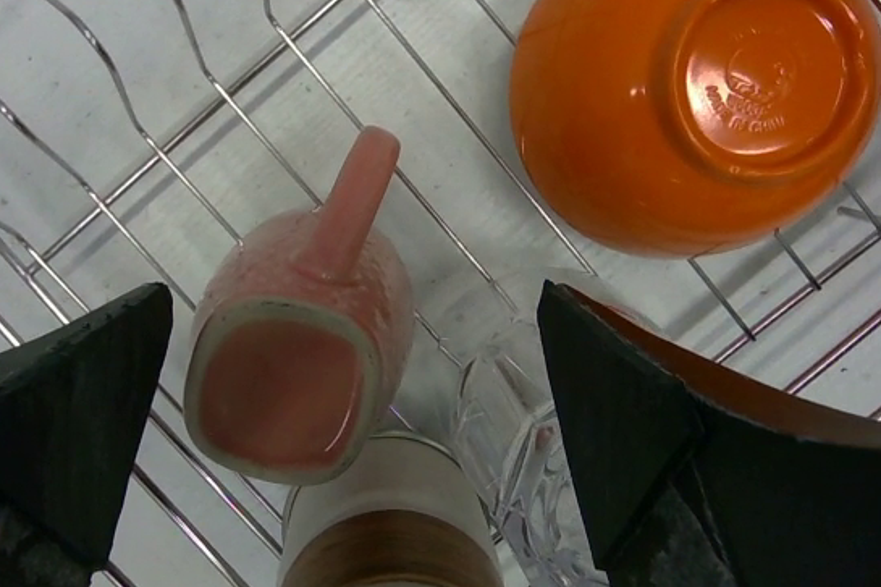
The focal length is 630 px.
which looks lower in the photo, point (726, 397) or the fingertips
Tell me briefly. In the photo, point (726, 397) appears lower than the fingertips.
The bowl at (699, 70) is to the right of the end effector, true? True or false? True
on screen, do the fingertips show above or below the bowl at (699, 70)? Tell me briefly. In the frame, the fingertips are below the bowl at (699, 70).
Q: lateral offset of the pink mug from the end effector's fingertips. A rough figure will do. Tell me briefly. Approximately 1 cm left.
